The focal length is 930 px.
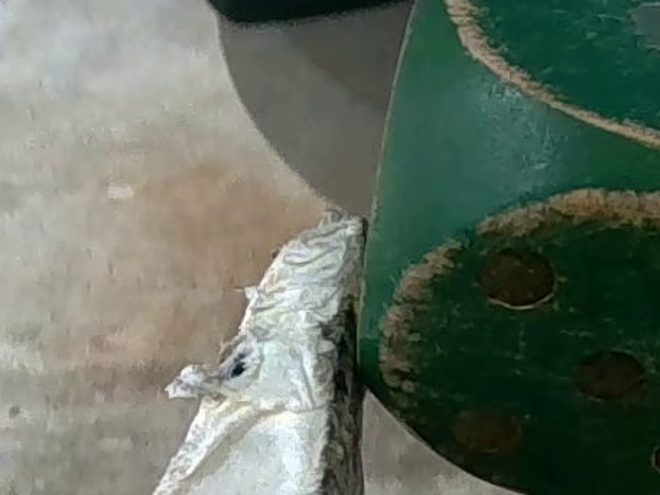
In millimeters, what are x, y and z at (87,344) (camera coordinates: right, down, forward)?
(-215, 91, 897)

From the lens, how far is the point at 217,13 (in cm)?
115.0

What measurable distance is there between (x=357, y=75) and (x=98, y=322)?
0.389 meters

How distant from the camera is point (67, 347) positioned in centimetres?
89.9

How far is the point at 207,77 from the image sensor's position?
110.5 centimetres

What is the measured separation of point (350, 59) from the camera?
108.7 centimetres

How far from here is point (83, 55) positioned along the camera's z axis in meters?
1.158

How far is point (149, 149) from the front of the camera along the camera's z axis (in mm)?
1044

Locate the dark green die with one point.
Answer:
(628, 215)

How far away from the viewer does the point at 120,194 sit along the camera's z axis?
1.010 metres

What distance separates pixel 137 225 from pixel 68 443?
9.38 inches

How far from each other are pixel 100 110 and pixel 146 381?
1.202 ft

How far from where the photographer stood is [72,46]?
3.844ft

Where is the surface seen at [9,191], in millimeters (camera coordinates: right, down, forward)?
(-321, -54, 1038)
